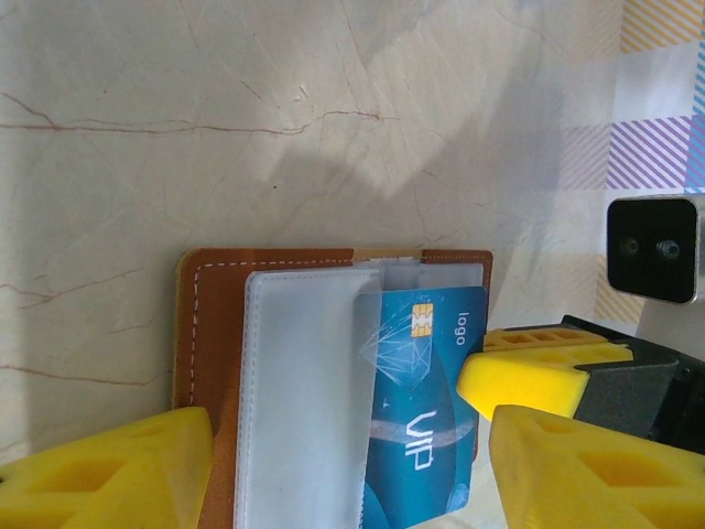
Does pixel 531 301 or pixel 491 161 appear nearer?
pixel 491 161

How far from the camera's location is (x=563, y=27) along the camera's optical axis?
31.2 cm

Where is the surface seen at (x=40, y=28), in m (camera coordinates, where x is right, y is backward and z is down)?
(-0.050, -0.070, -0.039)

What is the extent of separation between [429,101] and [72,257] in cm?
13.9

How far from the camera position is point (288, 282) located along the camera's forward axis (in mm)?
104

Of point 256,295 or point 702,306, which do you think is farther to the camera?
point 702,306

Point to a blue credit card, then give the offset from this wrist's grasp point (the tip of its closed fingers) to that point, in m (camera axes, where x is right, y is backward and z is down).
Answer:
(424, 419), offset (0.026, -0.055, 0.017)

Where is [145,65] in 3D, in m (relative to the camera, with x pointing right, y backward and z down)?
(-0.039, -0.083, -0.039)

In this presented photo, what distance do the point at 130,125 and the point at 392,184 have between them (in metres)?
0.092

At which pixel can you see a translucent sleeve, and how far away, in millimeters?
(303, 398), 112 millimeters

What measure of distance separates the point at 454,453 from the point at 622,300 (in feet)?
1.735

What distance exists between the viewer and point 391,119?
0.150m

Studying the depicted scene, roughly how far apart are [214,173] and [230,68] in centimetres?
2.4

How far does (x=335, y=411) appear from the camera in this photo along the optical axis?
4.82 inches

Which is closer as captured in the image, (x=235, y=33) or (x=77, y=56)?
(x=77, y=56)

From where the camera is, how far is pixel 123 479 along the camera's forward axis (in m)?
0.063

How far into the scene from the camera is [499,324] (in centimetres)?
25.7

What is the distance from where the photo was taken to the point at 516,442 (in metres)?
0.081

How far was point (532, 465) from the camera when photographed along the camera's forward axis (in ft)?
0.244

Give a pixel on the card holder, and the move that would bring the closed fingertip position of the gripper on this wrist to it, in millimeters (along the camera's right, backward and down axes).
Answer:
(215,332), offset (-29, 0, -21)
